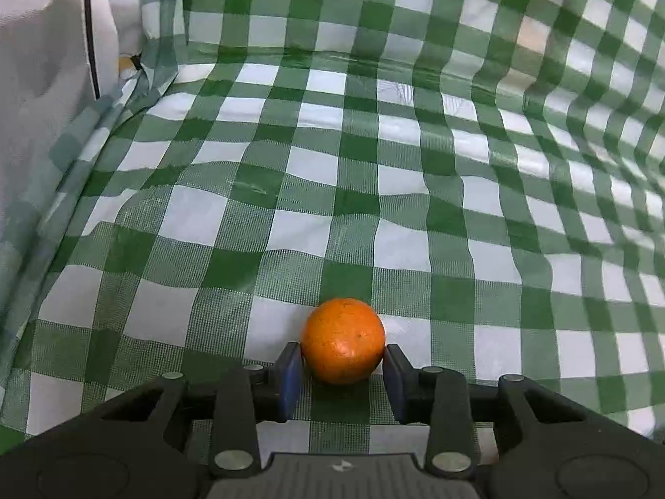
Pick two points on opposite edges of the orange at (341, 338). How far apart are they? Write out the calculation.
Physical span: about 3.6 cm
Edge pixels: (323, 302), (362, 379)
Span in pixels = sqrt((362 - 323)^2 + (379 - 302)^2) = 86 px
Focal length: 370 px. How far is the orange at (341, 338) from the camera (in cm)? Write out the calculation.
Distance from the camera = focal length * physical span / span in pixels = 370 * 3.6 / 86 = 15.5 cm
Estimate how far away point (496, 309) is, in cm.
21.0
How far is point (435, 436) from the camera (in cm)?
6.8
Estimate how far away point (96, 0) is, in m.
0.157
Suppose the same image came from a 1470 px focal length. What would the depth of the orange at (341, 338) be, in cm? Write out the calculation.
Distance from the camera = focal length * physical span / span in pixels = 1470 * 3.6 / 86 = 61.5 cm
